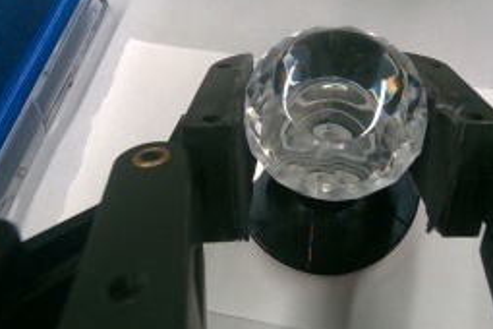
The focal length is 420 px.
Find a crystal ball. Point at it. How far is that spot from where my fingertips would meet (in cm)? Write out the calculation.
Where the fingertips would meet: at (322, 100), depth ~ 10.8 cm
Crystal ball: at (308, 140), depth ~ 8.2 cm
Forward = object depth - fingertip depth = 8.2 - 10.8 = -2.6 cm
Right of the fingertips ~ -0.4 cm
Down from the fingertips ~ 0.9 cm
Distance = sqrt(forward**2 + right**2 + down**2) = sqrt((-2.6)**2 + (-0.4)**2 + 0.9**2) = 2.8 cm
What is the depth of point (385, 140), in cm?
8.4
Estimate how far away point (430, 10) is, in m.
0.163
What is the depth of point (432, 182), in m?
0.087
